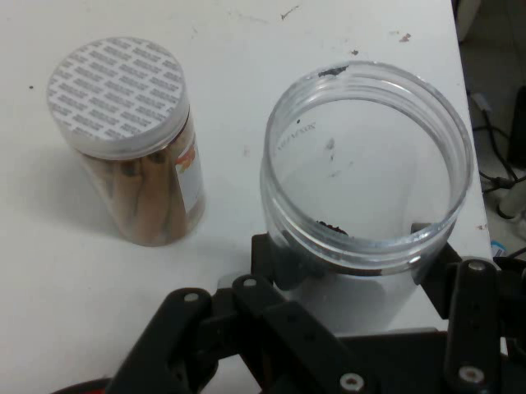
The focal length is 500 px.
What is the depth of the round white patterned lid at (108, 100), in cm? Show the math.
True size ~ 6.1 cm
Edge pixels: (51, 112), (185, 85)
Apparent size = sqrt((185 - 51)**2 + (112 - 85)**2) = 137 px
Depth = focal length * true size / apparent size = 500 * 6.1 / 137 = 22.3 cm
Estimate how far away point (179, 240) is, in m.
0.32
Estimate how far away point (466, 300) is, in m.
0.12
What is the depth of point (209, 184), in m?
0.34
